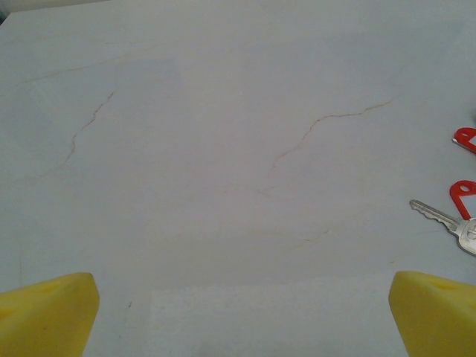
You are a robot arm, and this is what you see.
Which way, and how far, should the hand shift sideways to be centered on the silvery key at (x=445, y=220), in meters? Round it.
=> right 0.13
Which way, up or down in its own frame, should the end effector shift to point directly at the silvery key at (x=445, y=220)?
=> down
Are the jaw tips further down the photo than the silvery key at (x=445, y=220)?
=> yes
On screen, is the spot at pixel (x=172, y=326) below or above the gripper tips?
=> below
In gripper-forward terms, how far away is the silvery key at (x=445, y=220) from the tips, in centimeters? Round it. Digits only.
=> 9
